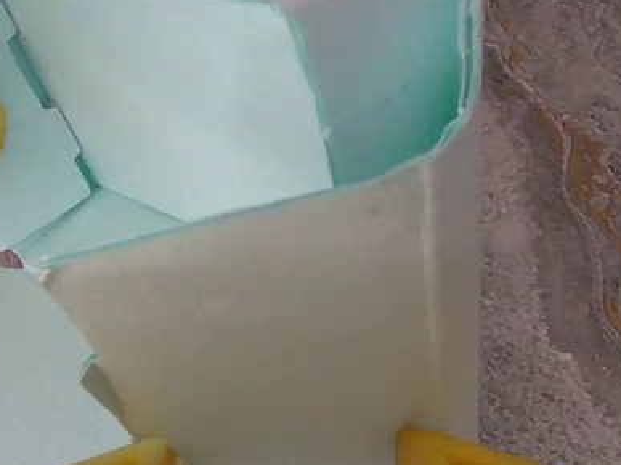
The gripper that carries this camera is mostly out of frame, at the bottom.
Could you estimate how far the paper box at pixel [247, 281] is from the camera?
Approximately 3 inches
